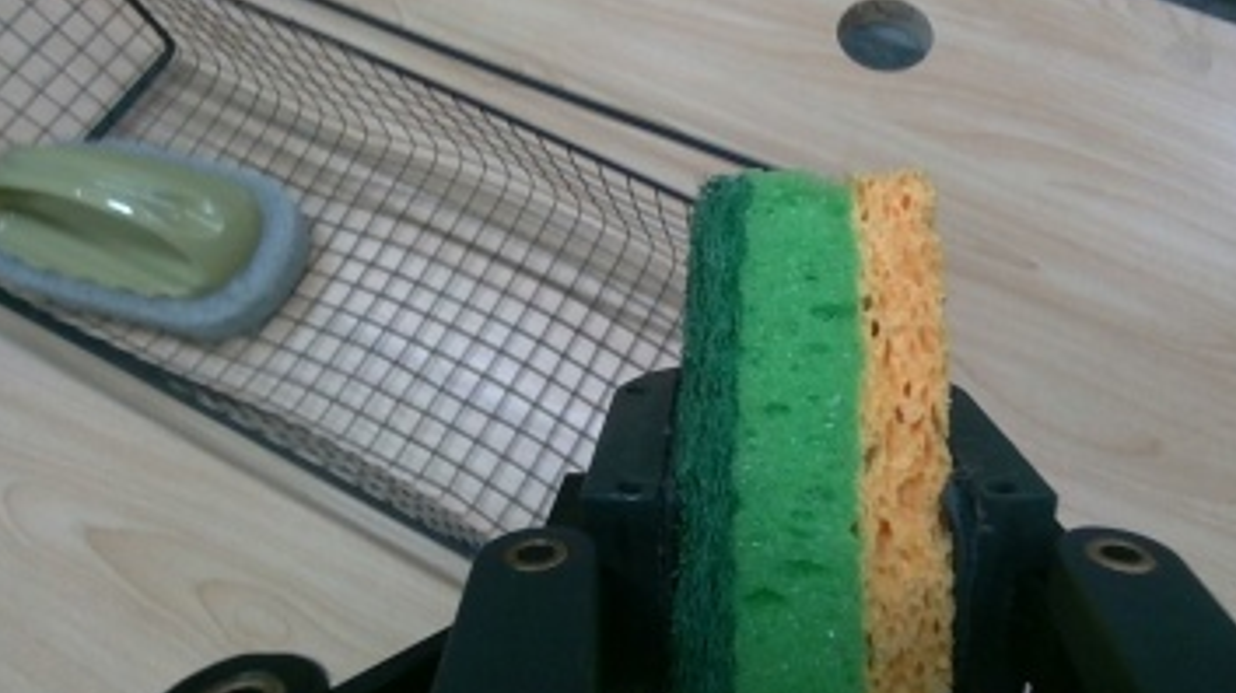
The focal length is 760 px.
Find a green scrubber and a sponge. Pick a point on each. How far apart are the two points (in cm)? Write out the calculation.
Green scrubber: pixel (768, 617), depth ≈ 6.9 cm
Sponge: pixel (250, 274), depth ≈ 32.4 cm
Offset in the image plane ≈ 21.6 cm
Depth offset = 32.4 − 6.9 = 25.5 cm
Distance = √(offset in the image plane² + depth offset²) = √(21.6² + 25.5²) = 33.4 cm
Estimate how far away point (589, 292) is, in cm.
34.7
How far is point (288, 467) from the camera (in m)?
0.32
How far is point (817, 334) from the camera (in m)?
0.07
